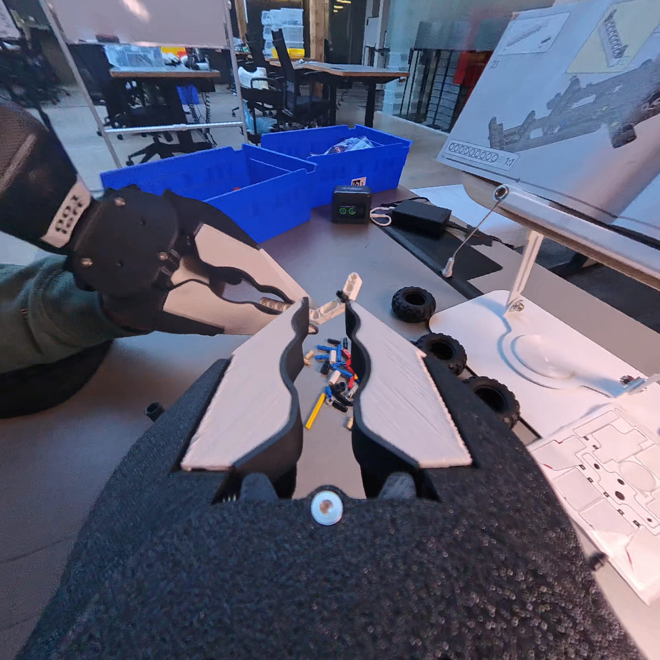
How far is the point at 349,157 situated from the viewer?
1.859 ft

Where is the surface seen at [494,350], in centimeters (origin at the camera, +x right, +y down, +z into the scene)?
(19.5, 2.5, 32.8)

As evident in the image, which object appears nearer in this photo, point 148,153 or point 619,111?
point 619,111

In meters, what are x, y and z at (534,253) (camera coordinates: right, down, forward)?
(0.216, -0.080, 0.292)

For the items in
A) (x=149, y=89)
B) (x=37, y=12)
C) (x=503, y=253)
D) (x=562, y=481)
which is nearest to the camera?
(x=562, y=481)

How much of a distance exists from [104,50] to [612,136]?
313.8 centimetres

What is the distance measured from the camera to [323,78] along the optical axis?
9.367 ft

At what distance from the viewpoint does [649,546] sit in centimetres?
20.0

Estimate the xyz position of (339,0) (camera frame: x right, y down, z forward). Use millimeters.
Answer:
(167, -5825, 4896)

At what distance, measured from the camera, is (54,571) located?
0.186 m

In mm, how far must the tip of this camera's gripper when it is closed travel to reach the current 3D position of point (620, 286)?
2226

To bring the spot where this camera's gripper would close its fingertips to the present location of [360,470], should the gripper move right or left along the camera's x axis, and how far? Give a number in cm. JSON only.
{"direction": "right", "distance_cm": 2.6}

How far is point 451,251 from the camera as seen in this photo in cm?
49.3

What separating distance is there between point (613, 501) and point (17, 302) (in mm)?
512

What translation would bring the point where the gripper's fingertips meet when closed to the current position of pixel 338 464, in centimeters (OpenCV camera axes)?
(0.7, 13.0, 8.5)

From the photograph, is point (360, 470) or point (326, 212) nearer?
point (360, 470)

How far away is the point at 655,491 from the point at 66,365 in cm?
54.3

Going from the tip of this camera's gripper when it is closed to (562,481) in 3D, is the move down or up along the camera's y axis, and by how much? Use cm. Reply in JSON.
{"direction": "down", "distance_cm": 14.1}

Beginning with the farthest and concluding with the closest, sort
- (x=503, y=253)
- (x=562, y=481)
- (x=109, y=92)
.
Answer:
(x=109, y=92) > (x=503, y=253) > (x=562, y=481)

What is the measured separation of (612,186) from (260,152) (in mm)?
570

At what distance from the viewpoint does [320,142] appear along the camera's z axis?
71.7 centimetres

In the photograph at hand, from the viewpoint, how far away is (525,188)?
0.231 metres

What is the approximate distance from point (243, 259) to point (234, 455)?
15.3cm

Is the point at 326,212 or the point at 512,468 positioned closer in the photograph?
the point at 512,468

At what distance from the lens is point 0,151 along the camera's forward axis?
10.0cm

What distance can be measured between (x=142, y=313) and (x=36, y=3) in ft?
23.116

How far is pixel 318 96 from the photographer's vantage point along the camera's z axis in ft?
11.196
